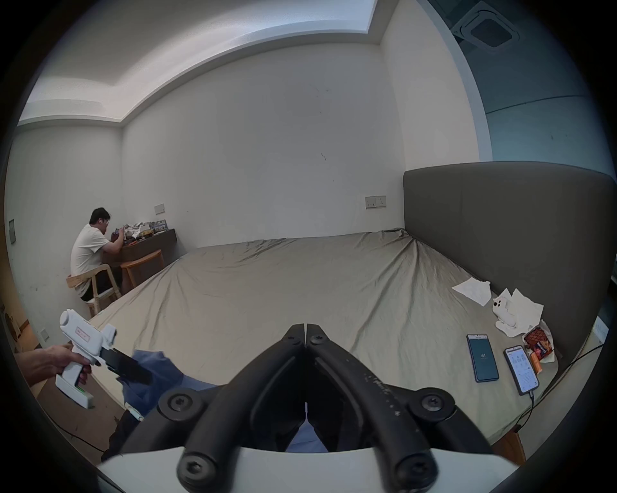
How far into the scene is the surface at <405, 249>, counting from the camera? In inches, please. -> Roughly 40.1 in.
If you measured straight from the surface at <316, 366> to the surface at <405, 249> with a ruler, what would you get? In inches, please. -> Roughly 43.8 in.
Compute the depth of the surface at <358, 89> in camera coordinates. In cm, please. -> Somewhere near 111.3 cm.
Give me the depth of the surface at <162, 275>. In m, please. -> Looks like 1.015 m.
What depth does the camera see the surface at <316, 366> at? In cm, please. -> Approximately 7.3 cm.
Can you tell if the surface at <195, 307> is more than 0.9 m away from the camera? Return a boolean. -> False
